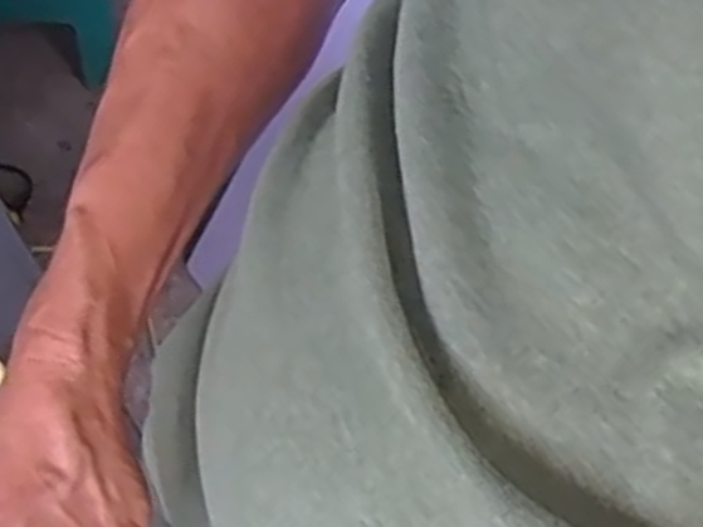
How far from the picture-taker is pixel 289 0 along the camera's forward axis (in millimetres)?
398

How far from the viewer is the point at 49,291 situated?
33.8cm

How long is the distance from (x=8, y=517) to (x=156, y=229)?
11.2 centimetres

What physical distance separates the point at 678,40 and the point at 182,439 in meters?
0.265

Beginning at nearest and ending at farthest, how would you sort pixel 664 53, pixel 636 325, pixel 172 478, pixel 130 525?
1. pixel 664 53
2. pixel 636 325
3. pixel 130 525
4. pixel 172 478

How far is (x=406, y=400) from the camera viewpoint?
230 millimetres

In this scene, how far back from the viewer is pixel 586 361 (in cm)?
23.7

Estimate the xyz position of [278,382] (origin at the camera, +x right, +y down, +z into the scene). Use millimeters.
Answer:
(-20, 31, 269)

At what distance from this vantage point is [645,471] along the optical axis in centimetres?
22.7

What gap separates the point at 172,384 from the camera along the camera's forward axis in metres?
0.416

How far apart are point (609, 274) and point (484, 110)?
5.6cm

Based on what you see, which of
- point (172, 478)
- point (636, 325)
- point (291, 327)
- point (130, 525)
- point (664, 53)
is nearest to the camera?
point (664, 53)

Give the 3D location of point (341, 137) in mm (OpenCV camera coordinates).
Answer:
(-3, -35, 279)

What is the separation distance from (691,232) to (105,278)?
193 mm

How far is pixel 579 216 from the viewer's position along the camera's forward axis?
0.795 feet

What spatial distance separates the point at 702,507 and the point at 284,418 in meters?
0.097

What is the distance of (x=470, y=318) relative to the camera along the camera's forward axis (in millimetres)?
240

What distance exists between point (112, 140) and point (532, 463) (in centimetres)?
19.4

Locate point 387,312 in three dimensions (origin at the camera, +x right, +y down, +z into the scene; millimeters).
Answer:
(8, 11, 240)

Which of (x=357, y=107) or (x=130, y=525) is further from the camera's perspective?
(x=130, y=525)

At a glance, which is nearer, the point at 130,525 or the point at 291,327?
the point at 291,327

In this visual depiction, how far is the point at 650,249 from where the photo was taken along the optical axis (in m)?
0.235

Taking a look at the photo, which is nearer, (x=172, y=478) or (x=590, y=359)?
(x=590, y=359)
